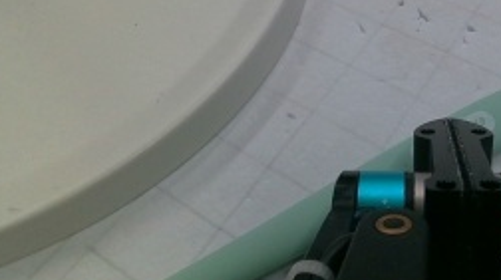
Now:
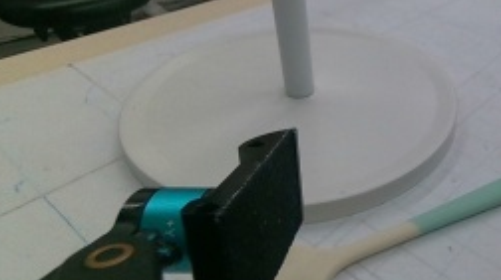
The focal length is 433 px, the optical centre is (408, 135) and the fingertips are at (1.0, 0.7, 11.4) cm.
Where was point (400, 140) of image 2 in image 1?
[173, 45]
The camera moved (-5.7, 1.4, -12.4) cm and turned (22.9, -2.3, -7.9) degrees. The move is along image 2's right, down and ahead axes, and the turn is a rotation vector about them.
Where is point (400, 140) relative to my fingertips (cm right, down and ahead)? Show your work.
Match in image 1: (173, 45)
Lens distortion: small
With the camera's turn undone = (173, 45) rotated by (-22.9, 2.3, 7.9) degrees = (201, 190)
Shift in x = 201 - 400 = -199 px
Pixels from centre = 201 - 408 = -207 px
Depth = (focal length * move right - pixels from centre * move ahead) / shift = (433 * (-5.7) - (-207) * (-12.4)) / (-199) = (-2468.1 - 2566.8) / (-199) = -5034.9 / (-199) = 25.3 cm
Right of the camera = (x - centre x) * depth / focal length = (400 - 408) * 25.3 / 433 = -0.5 cm
Down from the camera = (y - centre y) * depth / focal length = (140 - 135) * 25.3 / 433 = 0.3 cm
From the fingertips = (right, down, depth) - fingertips = (-0.5, 0.3, 25.3) - (1.0, 0.7, 11.4) = (-1.5, -0.4, 13.9) cm
Is that point where the fingertips would close? no
